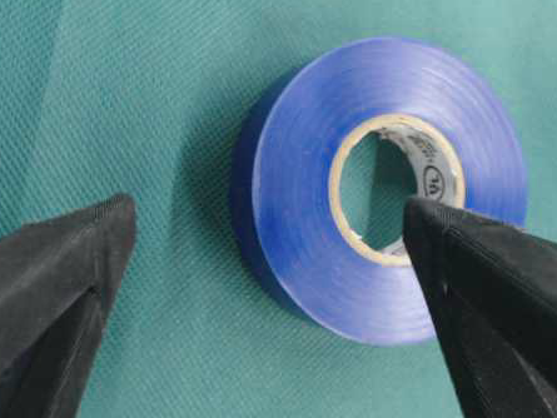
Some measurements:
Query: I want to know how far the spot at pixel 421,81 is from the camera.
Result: 19.4 centimetres
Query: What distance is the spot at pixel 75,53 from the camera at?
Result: 18.1 centimetres
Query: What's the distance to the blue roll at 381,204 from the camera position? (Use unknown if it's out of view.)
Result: 21.0 centimetres
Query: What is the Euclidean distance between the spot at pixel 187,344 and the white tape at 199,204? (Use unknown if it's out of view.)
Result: unknown
